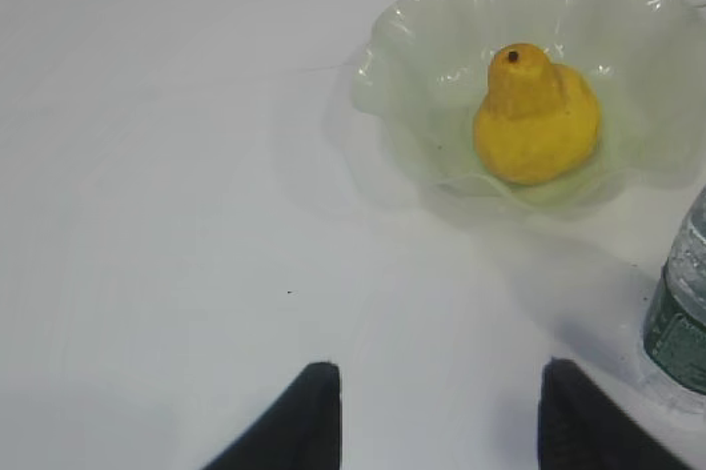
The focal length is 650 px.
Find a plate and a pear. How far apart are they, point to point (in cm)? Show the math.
Plate: at (401, 57), depth ≈ 43.2 cm
Pear: at (536, 117), depth ≈ 36.0 cm
Offset across the image ≈ 9.3 cm
Depth offset = 43.2 − 36.0 = 7.2 cm
Total distance = √(offset across the image² + depth offset²) = √(9.3² + 7.2²) = 11.8 cm
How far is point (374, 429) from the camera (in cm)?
32.6
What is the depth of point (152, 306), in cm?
37.7
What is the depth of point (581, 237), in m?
0.383
